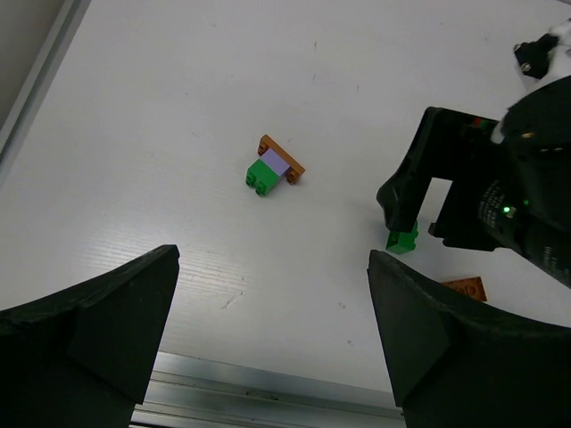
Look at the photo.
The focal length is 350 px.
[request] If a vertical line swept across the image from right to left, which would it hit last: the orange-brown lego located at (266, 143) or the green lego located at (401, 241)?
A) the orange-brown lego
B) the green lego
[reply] A
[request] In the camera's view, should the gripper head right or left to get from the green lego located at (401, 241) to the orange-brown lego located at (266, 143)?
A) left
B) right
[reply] A
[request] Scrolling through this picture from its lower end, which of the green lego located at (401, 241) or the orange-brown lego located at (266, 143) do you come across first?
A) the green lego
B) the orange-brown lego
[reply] A
